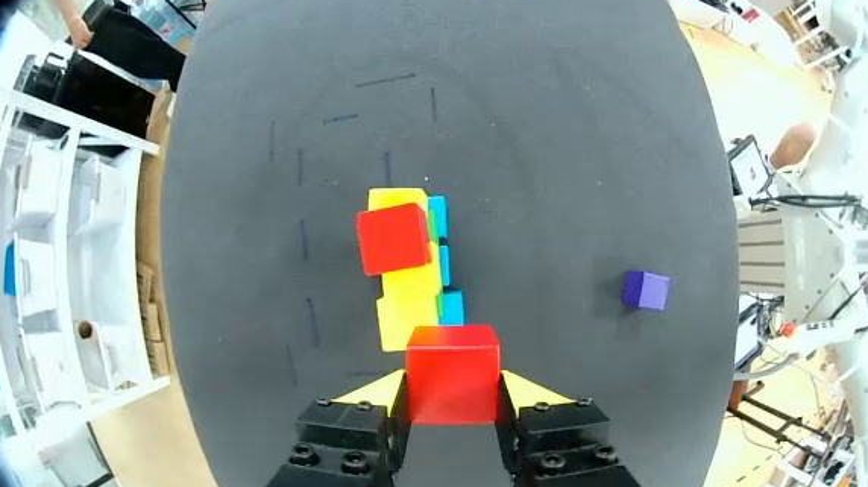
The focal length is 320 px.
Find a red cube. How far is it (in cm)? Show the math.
Location: (392, 232)
Edges: (360, 244), (427, 232)
Size in the image = √((427 - 360)² + (244 - 232)²) = 68 px
True size ≈ 3.2 cm
Depth = focal length · true size / size in the image = 320 · 3.2 / 68 = 15.1 cm
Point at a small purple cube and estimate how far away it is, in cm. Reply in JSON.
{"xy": [647, 289], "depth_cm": 23.1}
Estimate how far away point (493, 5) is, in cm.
26.6
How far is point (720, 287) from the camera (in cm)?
26.0
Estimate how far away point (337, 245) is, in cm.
26.4
